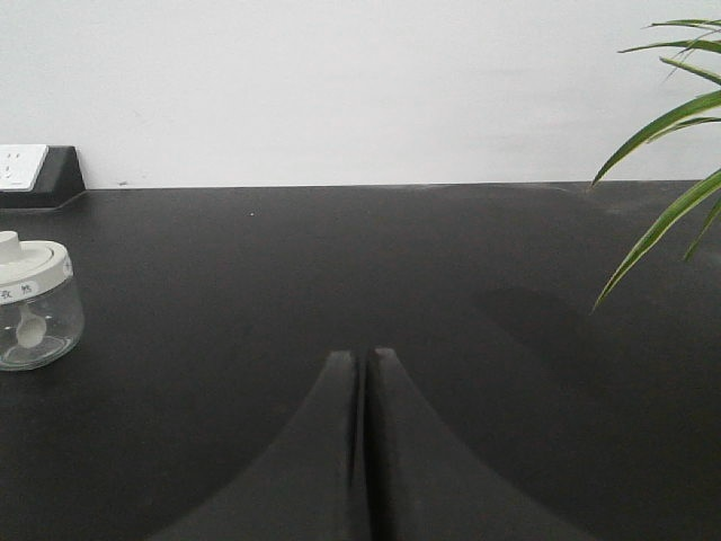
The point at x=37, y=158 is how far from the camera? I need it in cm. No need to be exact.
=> Roughly 80 cm.
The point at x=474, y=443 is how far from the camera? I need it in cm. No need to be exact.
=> Roughly 35 cm.
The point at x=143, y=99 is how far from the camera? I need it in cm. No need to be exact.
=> Roughly 81 cm.
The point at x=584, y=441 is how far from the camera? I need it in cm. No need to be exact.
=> Roughly 35 cm.
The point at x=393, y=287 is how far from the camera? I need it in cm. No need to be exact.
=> Roughly 54 cm.
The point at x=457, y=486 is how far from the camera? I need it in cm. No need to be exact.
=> Roughly 7 cm.
